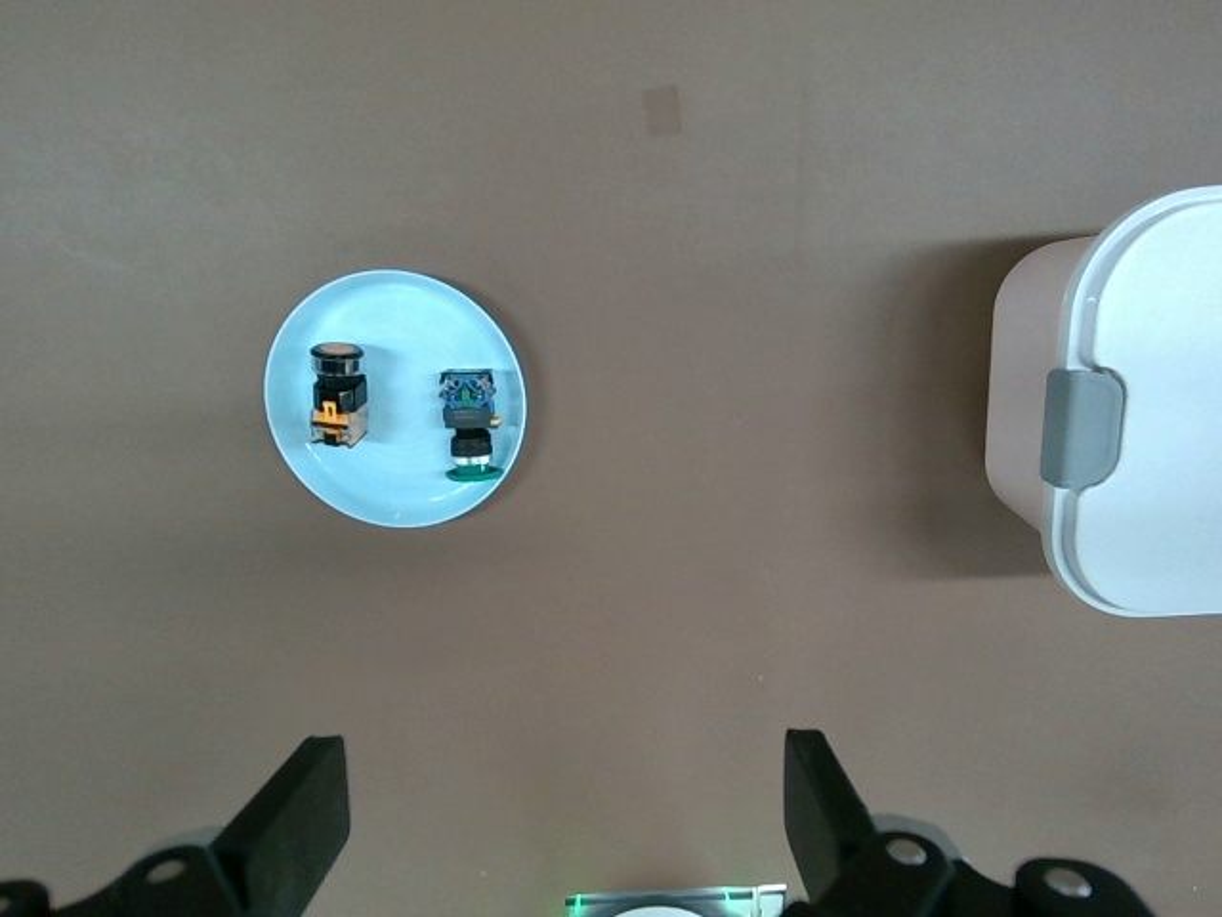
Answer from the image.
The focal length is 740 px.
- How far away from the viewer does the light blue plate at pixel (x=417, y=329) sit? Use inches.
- 21 in
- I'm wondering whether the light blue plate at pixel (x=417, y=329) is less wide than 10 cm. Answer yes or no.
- no
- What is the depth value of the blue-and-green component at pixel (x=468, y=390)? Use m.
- 0.51 m
